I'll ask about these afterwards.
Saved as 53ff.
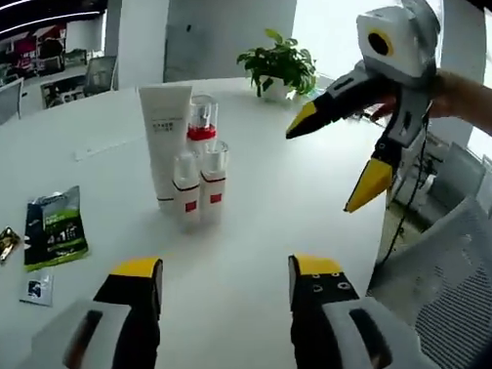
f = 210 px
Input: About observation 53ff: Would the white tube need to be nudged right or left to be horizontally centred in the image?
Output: Right
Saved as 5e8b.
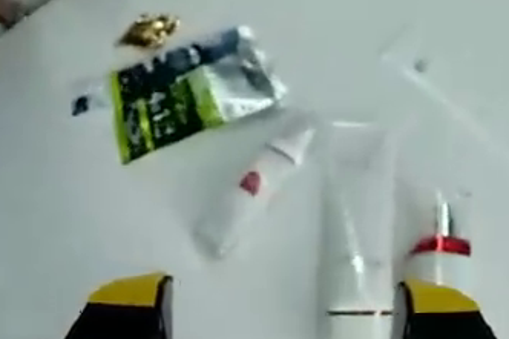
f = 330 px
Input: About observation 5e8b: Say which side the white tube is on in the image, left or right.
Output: Right
